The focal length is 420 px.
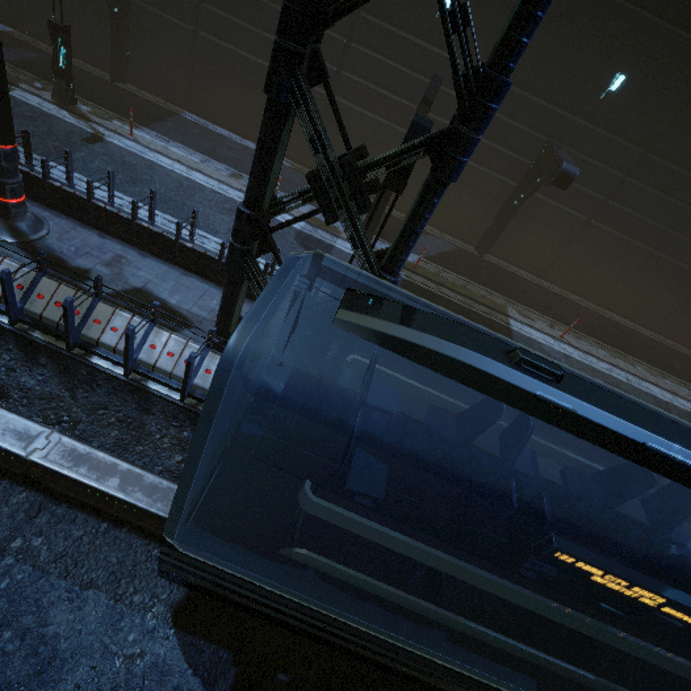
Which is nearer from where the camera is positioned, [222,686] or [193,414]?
[222,686]

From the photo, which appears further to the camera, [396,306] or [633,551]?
[633,551]

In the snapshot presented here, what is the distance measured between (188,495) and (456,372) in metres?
2.80

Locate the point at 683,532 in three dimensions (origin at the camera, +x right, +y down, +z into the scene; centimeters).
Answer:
(429, 240, 553)

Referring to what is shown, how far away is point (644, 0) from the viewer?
1438 centimetres

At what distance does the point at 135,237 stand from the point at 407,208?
501 inches

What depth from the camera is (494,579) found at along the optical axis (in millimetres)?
4012

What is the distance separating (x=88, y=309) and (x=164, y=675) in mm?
6481

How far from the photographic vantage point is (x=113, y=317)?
8188 millimetres

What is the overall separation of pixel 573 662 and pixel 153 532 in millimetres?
6631

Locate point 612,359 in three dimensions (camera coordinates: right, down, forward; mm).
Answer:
(10343, 577, 16987)

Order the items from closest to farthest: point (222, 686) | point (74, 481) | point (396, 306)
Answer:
point (396, 306) → point (222, 686) → point (74, 481)

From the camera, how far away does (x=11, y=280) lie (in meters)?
7.33

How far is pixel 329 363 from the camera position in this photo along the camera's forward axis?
958cm

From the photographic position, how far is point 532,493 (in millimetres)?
5479

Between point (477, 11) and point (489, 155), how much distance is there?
187 inches

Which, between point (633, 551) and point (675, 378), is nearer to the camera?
point (633, 551)

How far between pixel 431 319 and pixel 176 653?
649cm

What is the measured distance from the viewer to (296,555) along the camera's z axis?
14.9ft

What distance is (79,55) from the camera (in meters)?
18.6

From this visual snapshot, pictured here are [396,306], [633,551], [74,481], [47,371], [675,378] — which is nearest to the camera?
[396,306]

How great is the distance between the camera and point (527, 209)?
1867cm

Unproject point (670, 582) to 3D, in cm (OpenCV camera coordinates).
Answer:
(316, 233, 422)
